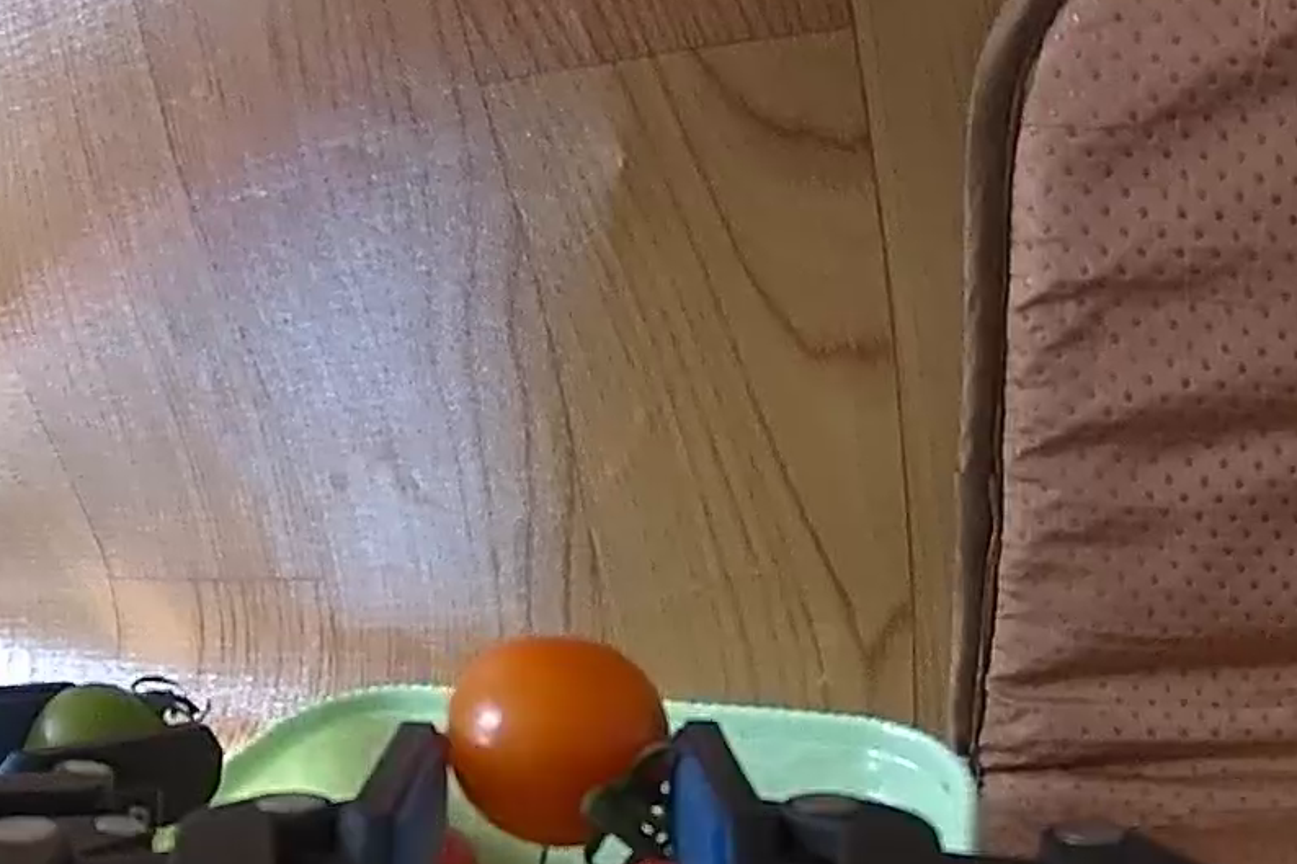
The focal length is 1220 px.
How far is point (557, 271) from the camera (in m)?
0.308
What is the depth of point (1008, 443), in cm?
28.2
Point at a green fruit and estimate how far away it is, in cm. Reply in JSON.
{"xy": [85, 716], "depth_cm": 21.0}
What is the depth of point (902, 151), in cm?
27.1
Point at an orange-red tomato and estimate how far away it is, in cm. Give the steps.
Location: (548, 724)
Endpoints: (481, 812), (606, 647)
Size in pixels = sqrt((606 - 481)^2 + (812 - 647)^2) = 207 px
Actual size: about 2.5 cm
Depth = focal length * actual size / size in pixels = 1220 * 2.5 / 207 = 14.7 cm
